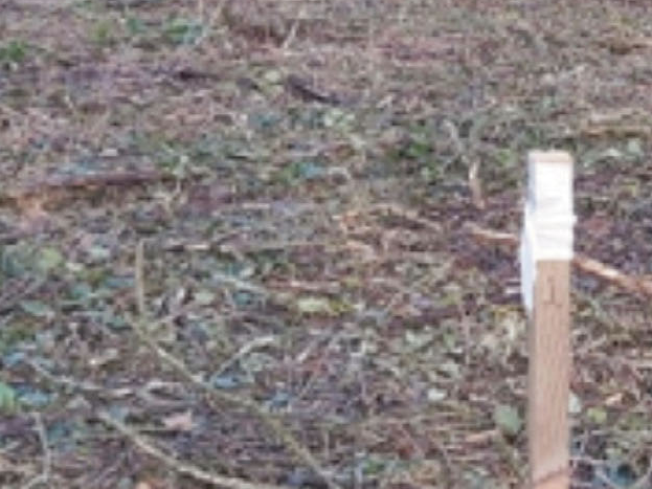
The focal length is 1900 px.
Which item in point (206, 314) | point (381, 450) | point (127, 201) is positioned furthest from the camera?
point (127, 201)

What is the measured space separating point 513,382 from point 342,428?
0.42m

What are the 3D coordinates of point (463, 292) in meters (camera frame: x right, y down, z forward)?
(0.33, 0.12, 4.59)

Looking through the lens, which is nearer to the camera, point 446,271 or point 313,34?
point 446,271

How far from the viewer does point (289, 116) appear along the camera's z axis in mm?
6591

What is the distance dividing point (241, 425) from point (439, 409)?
1.31 ft

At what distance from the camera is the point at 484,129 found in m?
6.23

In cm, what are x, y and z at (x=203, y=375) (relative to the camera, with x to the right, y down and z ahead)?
(-26, 28, 414)

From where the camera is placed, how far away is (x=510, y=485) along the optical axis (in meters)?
3.48

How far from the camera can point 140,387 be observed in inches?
160

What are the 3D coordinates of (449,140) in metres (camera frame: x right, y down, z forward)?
(0.39, -0.33, 6.04)

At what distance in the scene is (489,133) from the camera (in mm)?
6174

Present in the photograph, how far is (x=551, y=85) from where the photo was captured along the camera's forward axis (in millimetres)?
6949

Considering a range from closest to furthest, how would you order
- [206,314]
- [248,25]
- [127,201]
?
[206,314] → [127,201] → [248,25]

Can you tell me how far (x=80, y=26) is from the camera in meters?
8.39

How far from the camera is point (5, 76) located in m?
7.33

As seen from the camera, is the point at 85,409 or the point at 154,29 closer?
the point at 85,409

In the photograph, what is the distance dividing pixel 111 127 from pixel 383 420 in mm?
2889

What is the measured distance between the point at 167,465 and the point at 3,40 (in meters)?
4.63

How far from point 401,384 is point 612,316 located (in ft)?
1.99

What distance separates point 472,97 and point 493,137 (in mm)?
682

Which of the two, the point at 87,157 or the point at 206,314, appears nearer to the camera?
the point at 206,314

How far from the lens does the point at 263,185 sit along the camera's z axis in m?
5.65
